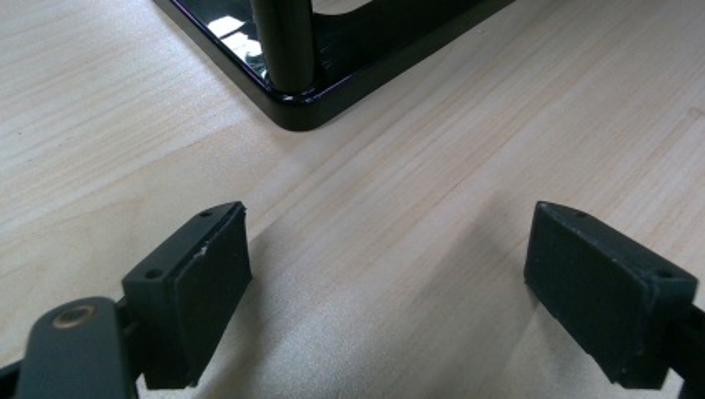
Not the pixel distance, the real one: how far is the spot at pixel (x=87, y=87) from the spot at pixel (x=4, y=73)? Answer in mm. about 35 mm
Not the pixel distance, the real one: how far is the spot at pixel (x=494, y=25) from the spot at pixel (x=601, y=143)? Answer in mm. about 69 mm
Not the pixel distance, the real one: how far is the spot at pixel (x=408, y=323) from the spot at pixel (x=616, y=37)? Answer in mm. about 152 mm
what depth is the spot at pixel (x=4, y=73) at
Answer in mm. about 140 mm
